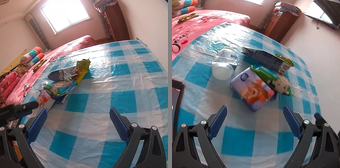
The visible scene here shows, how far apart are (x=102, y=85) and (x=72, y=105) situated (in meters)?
0.094

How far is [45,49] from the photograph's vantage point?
9.255ft

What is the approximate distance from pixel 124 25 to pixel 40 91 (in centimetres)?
166.5

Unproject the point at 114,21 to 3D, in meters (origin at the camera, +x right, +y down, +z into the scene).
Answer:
(0.582, -1.141, 1.072)

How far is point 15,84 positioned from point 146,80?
2083 millimetres

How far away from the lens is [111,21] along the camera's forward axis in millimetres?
1086

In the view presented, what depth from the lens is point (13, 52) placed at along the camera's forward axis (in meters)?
1.726

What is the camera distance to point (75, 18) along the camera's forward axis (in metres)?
2.065

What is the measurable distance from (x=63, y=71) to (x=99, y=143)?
19.6 centimetres

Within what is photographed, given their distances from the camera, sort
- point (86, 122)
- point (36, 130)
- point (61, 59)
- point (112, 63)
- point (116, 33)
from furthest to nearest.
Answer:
point (116, 33) → point (61, 59) → point (112, 63) → point (86, 122) → point (36, 130)

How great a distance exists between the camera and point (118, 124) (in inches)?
3.23

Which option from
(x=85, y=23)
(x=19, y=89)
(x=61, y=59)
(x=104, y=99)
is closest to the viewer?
(x=104, y=99)

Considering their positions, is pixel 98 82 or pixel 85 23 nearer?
pixel 98 82

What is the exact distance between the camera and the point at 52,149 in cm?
12.7

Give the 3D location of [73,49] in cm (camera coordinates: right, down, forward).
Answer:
(-13.0, -44.6, 97.4)

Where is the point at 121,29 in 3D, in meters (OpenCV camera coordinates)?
(0.716, -1.023, 1.160)

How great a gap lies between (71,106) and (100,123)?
0.090 metres

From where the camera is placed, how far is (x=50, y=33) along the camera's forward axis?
247.9cm

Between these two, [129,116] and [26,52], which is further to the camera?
[26,52]

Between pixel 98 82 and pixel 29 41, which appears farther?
pixel 29 41

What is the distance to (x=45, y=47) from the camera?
9.225ft

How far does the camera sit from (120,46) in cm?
33.8

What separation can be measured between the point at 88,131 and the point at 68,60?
0.394 metres
